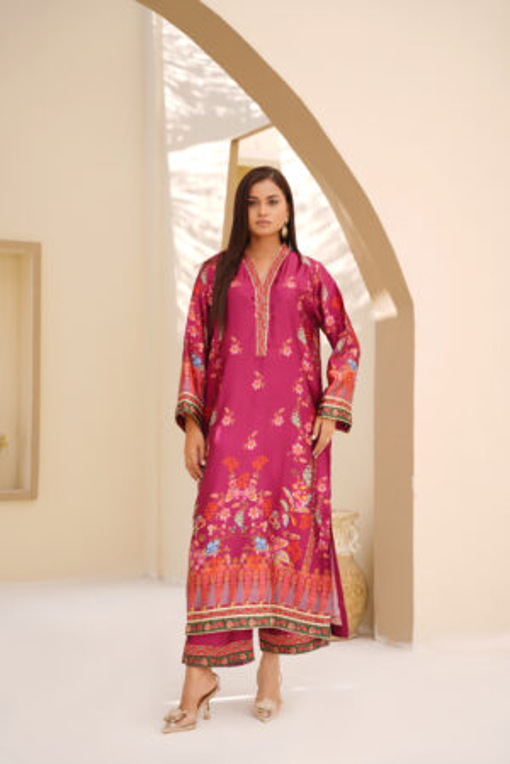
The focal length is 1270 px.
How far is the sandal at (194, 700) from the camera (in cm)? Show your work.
Edge pixels: (207, 669), (180, 732)
Physical span ≈ 20.9 cm
Span in the image = √((207 − 180)² + (732 − 669)²) = 69 px
Distance = focal length × physical span ÷ span in the image = 1270 × 20.9 ÷ 69 = 384.7 cm
